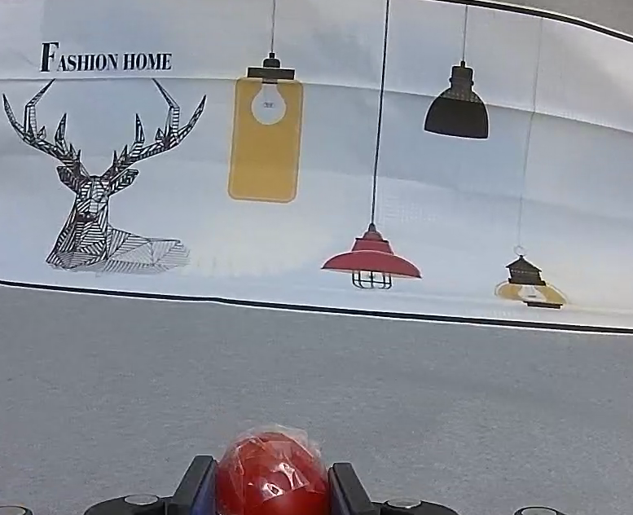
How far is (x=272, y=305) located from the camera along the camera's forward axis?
1.525ft

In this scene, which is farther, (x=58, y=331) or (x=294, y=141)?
(x=294, y=141)

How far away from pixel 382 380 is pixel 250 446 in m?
0.276

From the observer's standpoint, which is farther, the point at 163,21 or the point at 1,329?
the point at 163,21

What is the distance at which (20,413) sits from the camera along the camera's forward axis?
344 millimetres

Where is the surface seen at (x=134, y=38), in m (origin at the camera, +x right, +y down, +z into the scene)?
(-0.166, -0.208, 0.527)

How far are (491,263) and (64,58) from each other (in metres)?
0.439

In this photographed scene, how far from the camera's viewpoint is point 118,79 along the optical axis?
21.11 inches

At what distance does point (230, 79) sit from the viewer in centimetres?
53.5

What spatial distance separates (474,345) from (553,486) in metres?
0.134

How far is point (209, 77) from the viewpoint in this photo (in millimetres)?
535

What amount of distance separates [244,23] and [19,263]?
0.291 m

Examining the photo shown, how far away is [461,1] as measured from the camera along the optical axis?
1.644 ft

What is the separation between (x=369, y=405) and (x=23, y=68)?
0.443 metres

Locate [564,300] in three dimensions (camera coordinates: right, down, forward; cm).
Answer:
(21.3, 3.2, 49.3)

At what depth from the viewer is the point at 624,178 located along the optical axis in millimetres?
530

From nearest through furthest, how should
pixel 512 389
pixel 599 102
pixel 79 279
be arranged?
pixel 512 389 → pixel 79 279 → pixel 599 102

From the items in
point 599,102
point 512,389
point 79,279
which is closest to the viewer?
point 512,389

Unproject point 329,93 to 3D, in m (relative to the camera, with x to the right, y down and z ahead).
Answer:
(0.013, -0.147, 0.532)

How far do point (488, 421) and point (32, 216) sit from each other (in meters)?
0.439

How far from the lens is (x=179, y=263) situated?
0.503 m

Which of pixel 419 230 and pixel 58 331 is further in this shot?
pixel 419 230

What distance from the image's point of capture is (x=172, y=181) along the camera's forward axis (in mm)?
546
